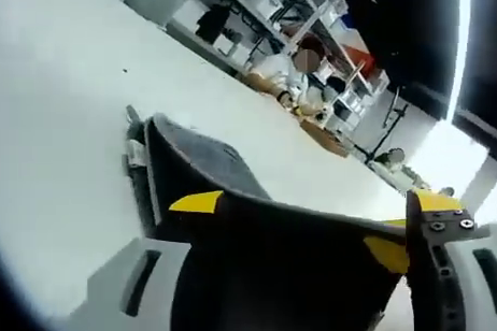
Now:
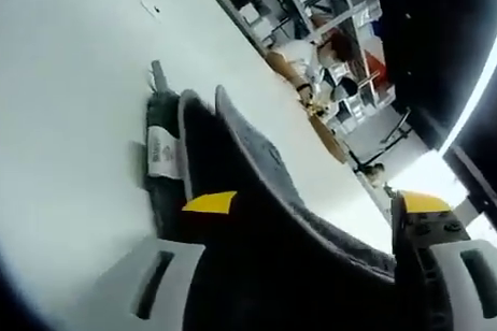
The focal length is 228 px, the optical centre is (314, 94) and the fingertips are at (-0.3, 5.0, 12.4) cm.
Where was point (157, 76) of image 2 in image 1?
[132, 114]
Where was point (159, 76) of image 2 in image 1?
[133, 114]
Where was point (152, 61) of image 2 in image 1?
[126, 106]
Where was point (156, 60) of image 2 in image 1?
[129, 105]
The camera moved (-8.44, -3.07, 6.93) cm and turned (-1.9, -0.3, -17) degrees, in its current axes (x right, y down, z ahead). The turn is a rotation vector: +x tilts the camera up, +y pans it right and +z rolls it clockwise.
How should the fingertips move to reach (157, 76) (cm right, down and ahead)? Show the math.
Match in image 1: (132, 114)
Lens distortion: too large to triangulate
Depth by eye ≈ 16.4 cm
Right of the camera ≈ -13.7 cm
Down from the camera ≈ -1.6 cm
From the fingertips = (right, down, depth) - fingertips = (-13.7, -1.6, 16.4) - (-0.3, 5.0, 12.4) = (-13.4, -6.6, 4.0) cm
Would closing now pinch that exact spot? no
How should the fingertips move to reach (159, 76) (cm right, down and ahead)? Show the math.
Match in image 1: (133, 114)
Lens distortion: too large to triangulate
Depth by eye ≈ 16.5 cm
Right of the camera ≈ -13.5 cm
Down from the camera ≈ -1.6 cm
From the fingertips = (right, down, depth) - fingertips = (-13.5, -1.6, 16.5) - (-0.3, 5.0, 12.4) = (-13.2, -6.6, 4.1) cm
Would closing now pinch that exact spot? no
